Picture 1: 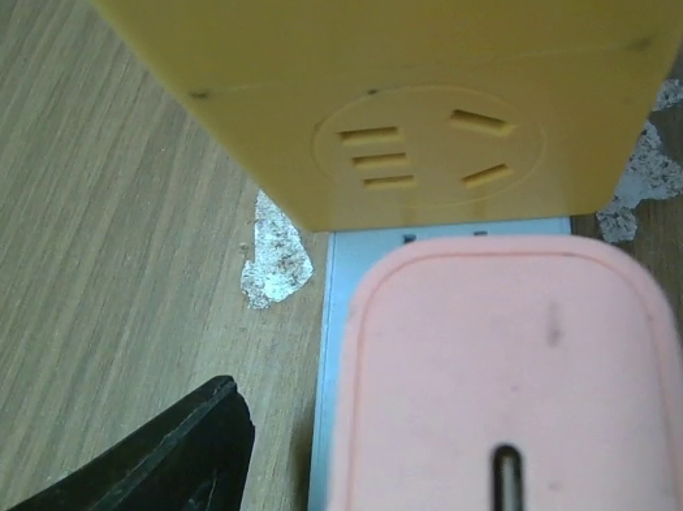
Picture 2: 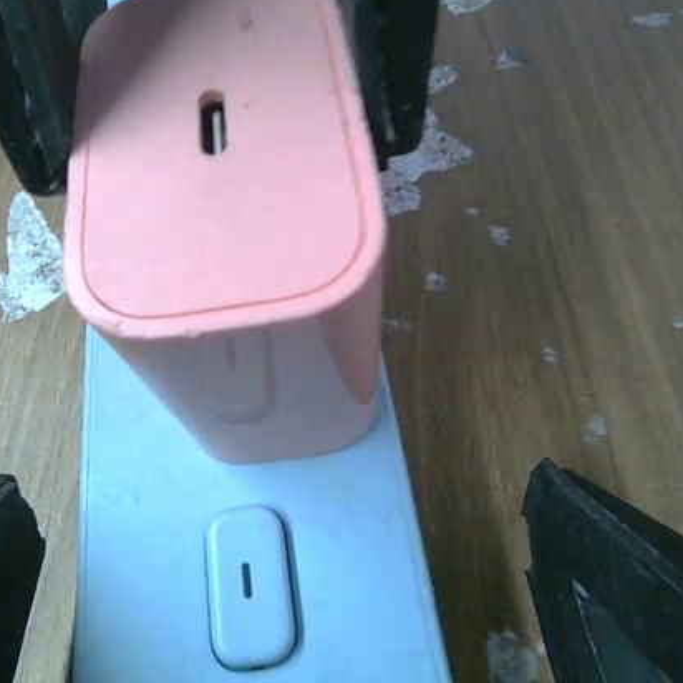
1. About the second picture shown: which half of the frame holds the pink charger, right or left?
Left
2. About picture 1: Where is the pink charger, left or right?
Right
